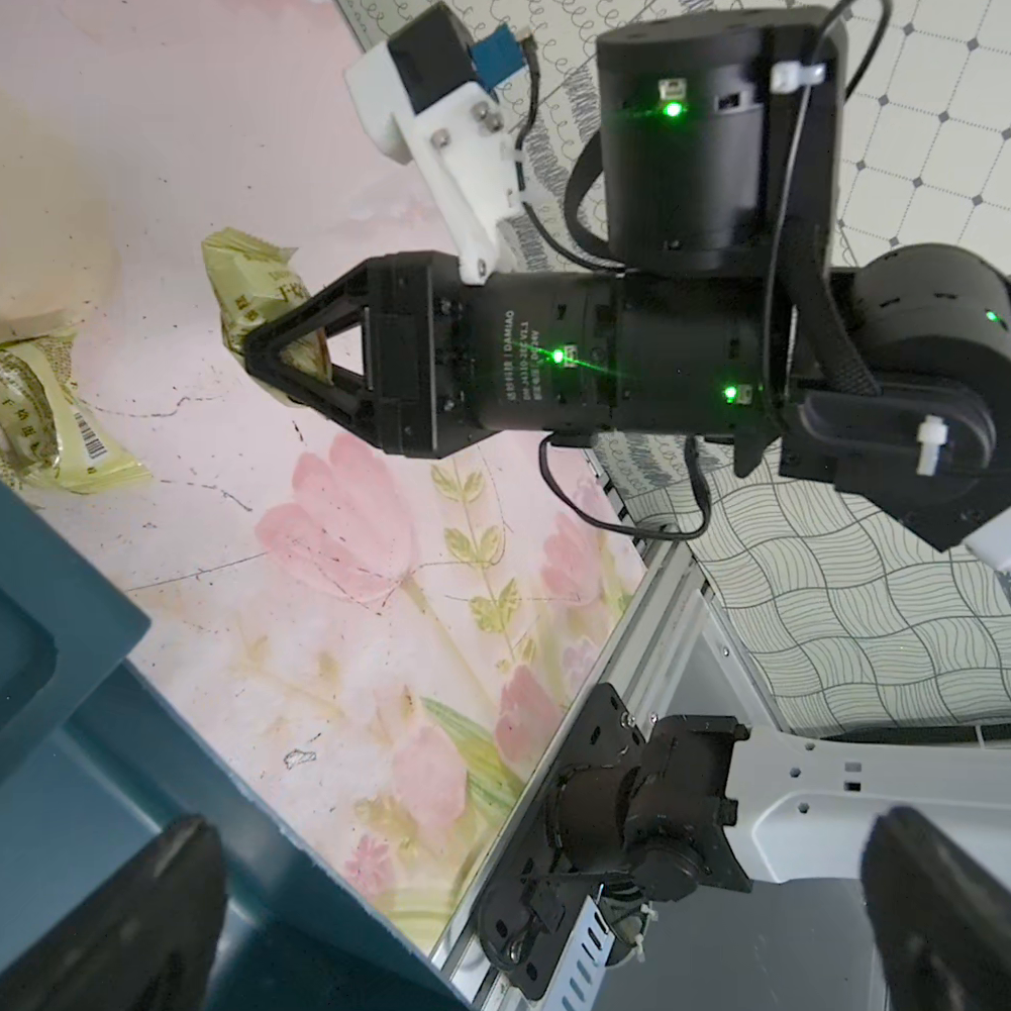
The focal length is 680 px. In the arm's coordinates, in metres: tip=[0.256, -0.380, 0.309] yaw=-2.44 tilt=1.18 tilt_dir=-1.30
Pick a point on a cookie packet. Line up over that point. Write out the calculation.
Cookie packet: at (72, 459)
Spot straight below the gripper: (279, 865)
Error right in the picture ≈ -0.043 m
Error up in the picture ≈ 0.153 m
Picture right, in the arm's axes = (cos(yaw), sin(yaw)) = (cos(-2.44), sin(-2.44)) = (-0.764, -0.645)
Picture up, in the arm's axes = (-sin(yaw), cos(yaw)) = (0.645, -0.764)
Move = error right * picture right + error up * picture up = -0.043 * (-0.764, -0.645) + 0.153 * (0.645, -0.764) = (0.132, -0.089) m
Target = tip + move = (0.256, -0.380) + (0.132, -0.089) = (0.388, -0.469) m
Distance to move = sqrt(0.132^2 + (-0.089)^2) = 0.159 m
Lined up before moving (within 0.02 m)? 0.159 >= 0.02, so no
